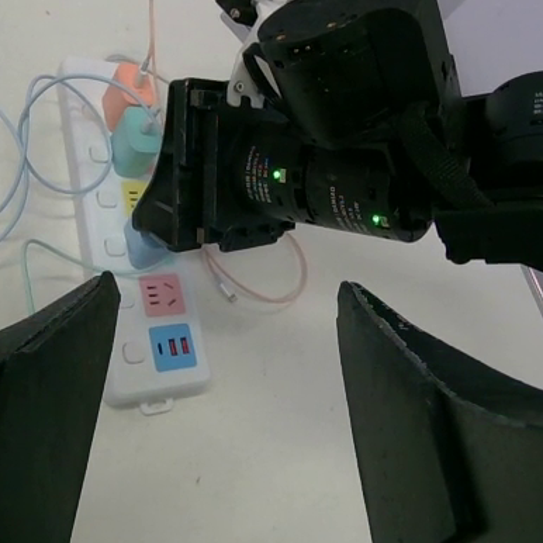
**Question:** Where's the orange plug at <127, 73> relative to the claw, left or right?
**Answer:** Left.

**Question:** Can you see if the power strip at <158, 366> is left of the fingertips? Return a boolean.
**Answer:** True

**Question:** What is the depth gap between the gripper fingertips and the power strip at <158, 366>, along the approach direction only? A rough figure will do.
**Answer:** 0.09 m.

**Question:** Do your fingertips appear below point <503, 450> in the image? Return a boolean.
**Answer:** False.

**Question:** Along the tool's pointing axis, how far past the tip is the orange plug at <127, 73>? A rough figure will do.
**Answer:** 0.32 m.

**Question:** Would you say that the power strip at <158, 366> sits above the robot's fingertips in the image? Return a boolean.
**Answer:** False.

